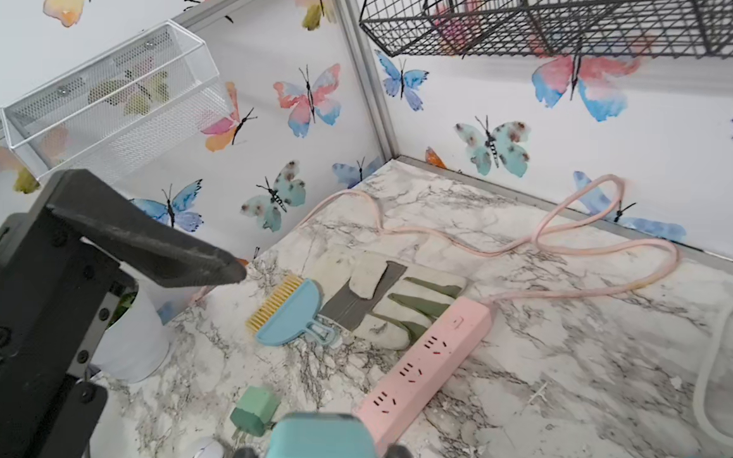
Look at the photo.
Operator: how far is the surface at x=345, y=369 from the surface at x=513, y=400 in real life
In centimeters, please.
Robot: 19.2 centimeters
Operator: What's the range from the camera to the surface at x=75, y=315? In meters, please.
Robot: The depth is 0.155 meters.
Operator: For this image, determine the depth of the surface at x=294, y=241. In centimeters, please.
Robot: I'd say 78.8 centimeters.
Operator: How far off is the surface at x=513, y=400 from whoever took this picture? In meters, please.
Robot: 0.451 meters from the camera.
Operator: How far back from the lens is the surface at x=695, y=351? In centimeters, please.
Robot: Close to 44.3 centimeters.
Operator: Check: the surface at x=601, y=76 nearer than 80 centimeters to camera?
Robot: Yes
